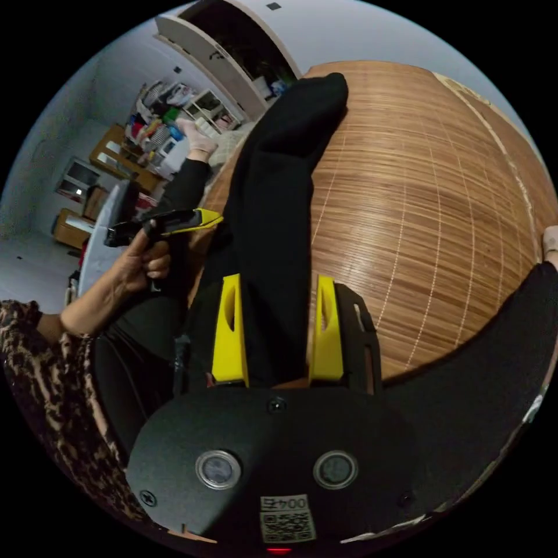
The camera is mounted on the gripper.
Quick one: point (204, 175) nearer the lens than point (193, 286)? No
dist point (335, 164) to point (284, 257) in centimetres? 23.4
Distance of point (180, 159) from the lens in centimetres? 177.0
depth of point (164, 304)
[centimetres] 33.3
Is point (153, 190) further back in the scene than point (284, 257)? Yes
